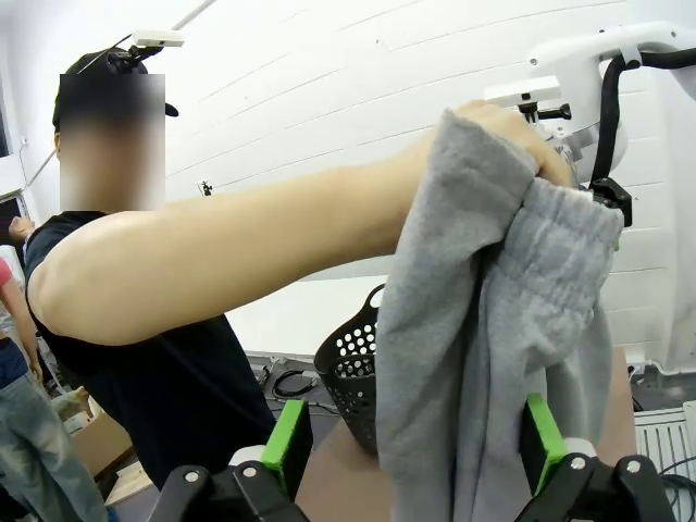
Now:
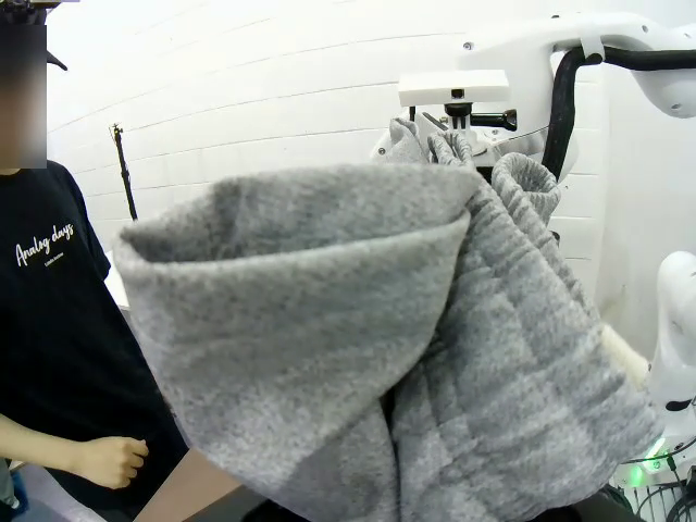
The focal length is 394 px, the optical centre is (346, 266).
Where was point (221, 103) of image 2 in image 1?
[304, 155]
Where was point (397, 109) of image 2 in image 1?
hidden
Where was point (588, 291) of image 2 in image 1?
[669, 301]
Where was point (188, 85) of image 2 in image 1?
[271, 140]
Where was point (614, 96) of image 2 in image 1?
[667, 101]
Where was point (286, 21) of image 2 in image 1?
[354, 72]
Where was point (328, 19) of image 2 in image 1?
[393, 66]
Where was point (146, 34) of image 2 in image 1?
[223, 95]
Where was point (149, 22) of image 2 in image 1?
[224, 83]
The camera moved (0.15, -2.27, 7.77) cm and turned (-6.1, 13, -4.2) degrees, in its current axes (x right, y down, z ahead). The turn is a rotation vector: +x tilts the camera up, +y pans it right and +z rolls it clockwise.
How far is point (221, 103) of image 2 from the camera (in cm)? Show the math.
Same point in image 1: (304, 155)
Lens distortion: too large to triangulate
Estimated depth ≈ 138.4 cm
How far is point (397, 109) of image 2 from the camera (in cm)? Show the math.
Same point in image 1: hidden, so can't triangulate
Estimated depth ≈ 123.6 cm
